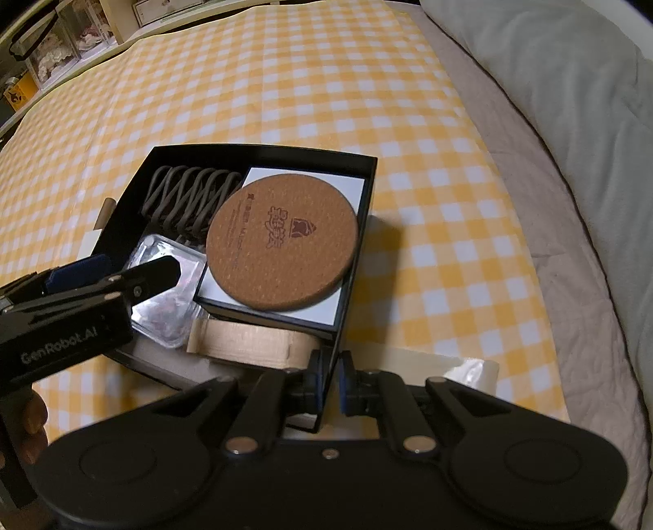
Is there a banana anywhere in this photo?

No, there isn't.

What's the z-distance of the point at column 221, row 53 from the camera? Reply in plain English.

Looking through the camera, the point at column 221, row 53 is about 357 mm away.

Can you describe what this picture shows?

A black gripper reaches toward an open box of small items resting on a checkered cloth, with grey fabric off to the right.

Give me the depth of the point at column 394, row 513. Reply in plain English.

In camera coordinates, the point at column 394, row 513 has a depth of 38 mm.

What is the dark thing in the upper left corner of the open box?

It is a coiled cord.

Can you see whether the point at column 75, row 312 or the black box located at column 359, row 228 is farther from the camera? Reply in plain English.

Between the black box located at column 359, row 228 and the point at column 75, row 312, the one that lies farther from the camera is the black box located at column 359, row 228.

Please verify whether the lens is less than 210 mm from the point at column 313, row 382. Answer yes or no.

yes

